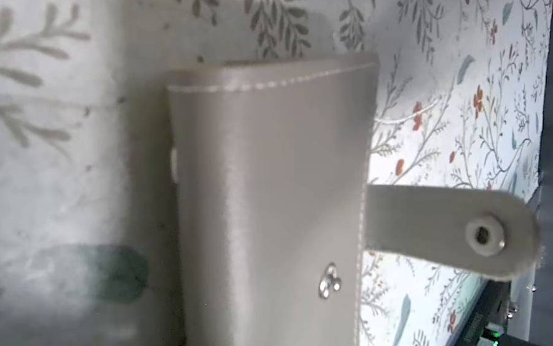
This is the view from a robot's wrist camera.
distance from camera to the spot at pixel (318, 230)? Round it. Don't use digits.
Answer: Four inches.
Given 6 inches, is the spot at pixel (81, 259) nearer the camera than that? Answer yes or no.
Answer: Yes.
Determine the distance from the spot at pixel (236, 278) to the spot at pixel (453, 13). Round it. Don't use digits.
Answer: Eight inches.
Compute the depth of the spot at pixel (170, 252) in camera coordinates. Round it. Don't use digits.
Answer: Three inches.
